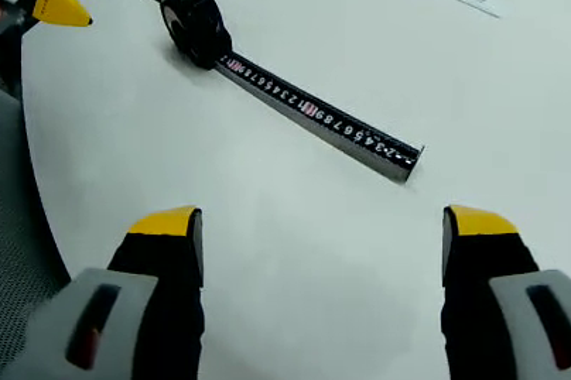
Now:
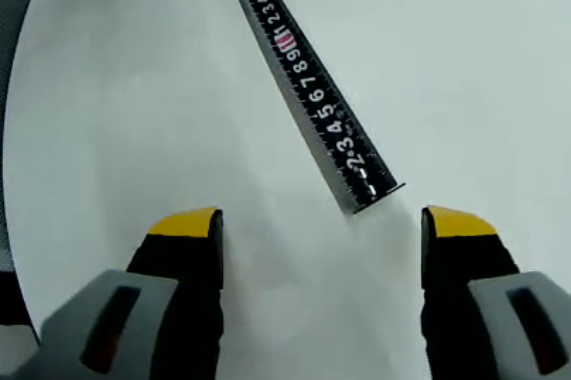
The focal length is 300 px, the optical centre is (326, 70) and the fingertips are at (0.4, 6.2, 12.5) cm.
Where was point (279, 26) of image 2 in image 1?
[299, 102]
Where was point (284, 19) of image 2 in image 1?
[300, 96]
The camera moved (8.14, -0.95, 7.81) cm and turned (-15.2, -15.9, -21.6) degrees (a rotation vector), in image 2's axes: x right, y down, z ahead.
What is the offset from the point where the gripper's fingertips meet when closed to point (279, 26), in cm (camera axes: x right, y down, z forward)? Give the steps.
Same point in image 1: (299, 102)
Lens distortion: small
With the camera's turn undone = (299, 102) rotated by (15.2, 15.9, 21.6) degrees = (387, 27)
Parallax in x = 387 − 279 = 108 px
Pixels from centre = 387 − 326 = 61 px
Depth = (focal length × move right − pixels from centre × move ahead) / parallax = (300 × 8.14 − 61 × 7.81) / 108 = (2442 − 476.41) / 108 = 1965.59 / 108 = 18.2 cm
Right of the camera = (x − centre x) × depth / focal length = (279 − 326) × 18.2 / 300 = -2.9 cm
Down from the camera = (y − centre y) × depth / focal length = (26 − 70) × 18.2 / 300 = -2.7 cm
Offset = (right, down, depth) − fingertips = (-2.9, -2.7, 18.2) − (0.4, 6.2, 12.5) = (-3.3, -8.9, 5.7) cm
Between the fingers? no
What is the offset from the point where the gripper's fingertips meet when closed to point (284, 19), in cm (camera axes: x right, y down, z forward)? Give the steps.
Same point in image 1: (300, 96)
Lens distortion: small
With the camera's turn undone = (300, 96) rotated by (15.2, 15.9, 21.6) degrees = (390, 21)
Parallax in x = 390 − 284 = 106 px
Pixels from centre = 390 − 326 = 64 px
Depth = (focal length × move right − pixels from centre × move ahead) / parallax = (300 × 8.14 − 64 × 7.81) / 106 = (2442 − 499.84) / 106 = 1942.16 / 106 = 18.3 cm
Right of the camera = (x − centre x) × depth / focal length = (284 − 326) × 18.3 / 300 = -2.6 cm
Down from the camera = (y − centre y) × depth / focal length = (19 − 70) × 18.3 / 300 = -3.1 cm
Offset = (right, down, depth) − fingertips = (-2.6, -3.1, 18.3) − (0.4, 6.2, 12.5) = (-3.0, -9.3, 5.8) cm
Between the fingers? no
